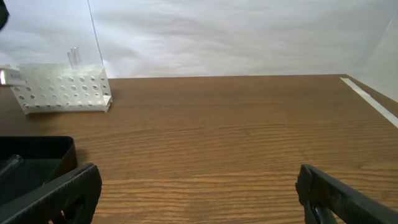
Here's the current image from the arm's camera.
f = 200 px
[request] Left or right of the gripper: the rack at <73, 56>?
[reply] Left.
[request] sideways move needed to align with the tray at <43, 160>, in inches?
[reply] Left 10.1 inches.
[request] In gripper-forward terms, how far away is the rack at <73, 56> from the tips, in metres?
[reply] 0.353 metres.
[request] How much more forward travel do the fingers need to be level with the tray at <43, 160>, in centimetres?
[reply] 17.7 centimetres.
